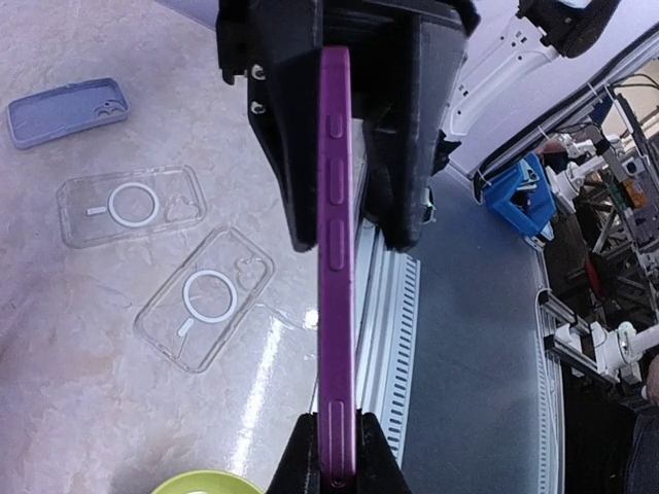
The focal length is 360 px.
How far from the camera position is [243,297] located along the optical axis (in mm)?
362

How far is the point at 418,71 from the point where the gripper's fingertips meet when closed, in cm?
10.5

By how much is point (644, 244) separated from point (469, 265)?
333.4 cm

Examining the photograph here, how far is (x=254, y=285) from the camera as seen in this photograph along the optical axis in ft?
1.234

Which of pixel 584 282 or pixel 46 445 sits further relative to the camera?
pixel 584 282

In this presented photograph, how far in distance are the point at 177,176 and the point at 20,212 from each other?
0.597 feet

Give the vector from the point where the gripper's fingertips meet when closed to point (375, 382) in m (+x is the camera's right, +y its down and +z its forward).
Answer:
(0.050, 0.104, 0.304)

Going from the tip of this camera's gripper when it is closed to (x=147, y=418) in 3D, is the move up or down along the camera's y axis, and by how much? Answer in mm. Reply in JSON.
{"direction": "down", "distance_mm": 93}

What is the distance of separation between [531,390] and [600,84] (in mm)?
600

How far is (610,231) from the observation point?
3.032 m

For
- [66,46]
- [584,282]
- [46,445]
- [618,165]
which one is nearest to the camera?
[46,445]

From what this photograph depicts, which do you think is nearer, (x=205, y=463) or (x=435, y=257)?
(x=205, y=463)

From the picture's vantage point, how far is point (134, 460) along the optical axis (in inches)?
9.15

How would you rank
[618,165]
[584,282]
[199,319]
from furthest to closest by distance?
1. [584,282]
2. [618,165]
3. [199,319]

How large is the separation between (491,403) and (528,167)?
0.567 metres

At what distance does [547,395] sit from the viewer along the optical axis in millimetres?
590

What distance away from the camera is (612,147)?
0.613 m

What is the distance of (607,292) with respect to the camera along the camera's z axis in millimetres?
2337

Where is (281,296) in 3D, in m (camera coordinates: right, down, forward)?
(-0.053, 0.053, 0.387)

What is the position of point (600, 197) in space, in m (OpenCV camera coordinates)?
(3.033, -0.570, 3.285)

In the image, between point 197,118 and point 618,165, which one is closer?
point 197,118

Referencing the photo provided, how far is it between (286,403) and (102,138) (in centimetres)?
35.3

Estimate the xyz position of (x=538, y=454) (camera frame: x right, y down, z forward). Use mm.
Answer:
(367, 366, 500)

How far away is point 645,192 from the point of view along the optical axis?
2.705 meters

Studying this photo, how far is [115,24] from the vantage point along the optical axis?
0.430m

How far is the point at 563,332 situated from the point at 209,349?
2.514ft

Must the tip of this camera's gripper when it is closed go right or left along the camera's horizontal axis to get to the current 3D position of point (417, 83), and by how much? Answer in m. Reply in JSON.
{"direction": "right", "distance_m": 0.024}
